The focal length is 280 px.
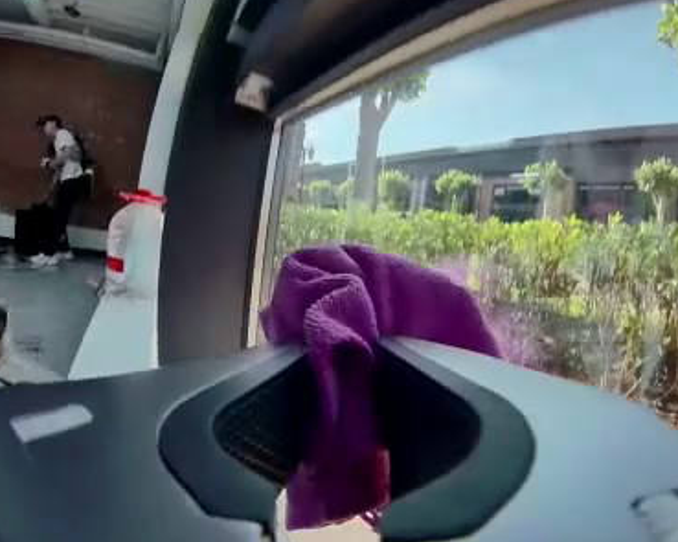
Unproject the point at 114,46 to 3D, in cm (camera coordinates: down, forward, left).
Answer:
(-247.6, 212.3, 281.5)

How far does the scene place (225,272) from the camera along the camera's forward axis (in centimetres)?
34.2

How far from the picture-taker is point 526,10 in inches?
3.33

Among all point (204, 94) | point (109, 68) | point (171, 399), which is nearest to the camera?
point (171, 399)

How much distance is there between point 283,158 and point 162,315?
0.246 m

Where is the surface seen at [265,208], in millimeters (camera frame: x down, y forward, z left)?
(-79, 350, 96)

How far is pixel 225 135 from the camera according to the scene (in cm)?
29.8

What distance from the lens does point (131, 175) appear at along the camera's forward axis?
278.4cm

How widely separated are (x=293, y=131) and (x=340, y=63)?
0.152 metres

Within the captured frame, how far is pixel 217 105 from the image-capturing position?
0.282 meters

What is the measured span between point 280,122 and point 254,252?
0.575 ft

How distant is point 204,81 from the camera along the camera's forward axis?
265 mm

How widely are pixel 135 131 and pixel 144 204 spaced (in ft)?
9.040

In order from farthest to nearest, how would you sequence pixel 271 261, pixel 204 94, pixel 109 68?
1. pixel 109 68
2. pixel 271 261
3. pixel 204 94

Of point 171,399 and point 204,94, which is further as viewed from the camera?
point 204,94

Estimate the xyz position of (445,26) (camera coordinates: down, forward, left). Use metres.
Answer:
(-0.142, 0.116, -0.064)

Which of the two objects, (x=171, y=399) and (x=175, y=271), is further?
(x=175, y=271)

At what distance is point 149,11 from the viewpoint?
1.879 metres

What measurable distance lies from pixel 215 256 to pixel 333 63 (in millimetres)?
257

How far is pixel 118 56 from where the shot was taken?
223.8cm

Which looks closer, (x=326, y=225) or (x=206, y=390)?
(x=206, y=390)

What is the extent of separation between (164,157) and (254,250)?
256.8 centimetres

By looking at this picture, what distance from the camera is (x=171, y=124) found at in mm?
2159
